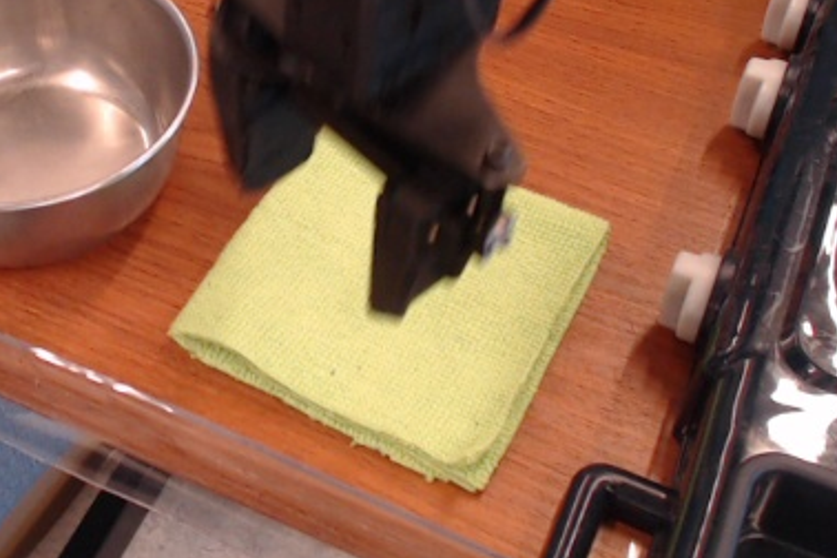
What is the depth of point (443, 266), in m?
0.336
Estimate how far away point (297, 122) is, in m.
0.363
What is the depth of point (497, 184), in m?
0.282
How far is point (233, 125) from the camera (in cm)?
35.0
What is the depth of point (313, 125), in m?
0.368
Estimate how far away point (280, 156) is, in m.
0.367
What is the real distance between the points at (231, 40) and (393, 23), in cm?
5.7
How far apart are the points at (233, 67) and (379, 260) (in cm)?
6.0
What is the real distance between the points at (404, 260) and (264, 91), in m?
0.063
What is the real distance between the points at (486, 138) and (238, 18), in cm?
7.8
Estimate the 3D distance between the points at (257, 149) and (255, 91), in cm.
2.2
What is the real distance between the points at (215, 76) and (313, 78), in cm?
4.6
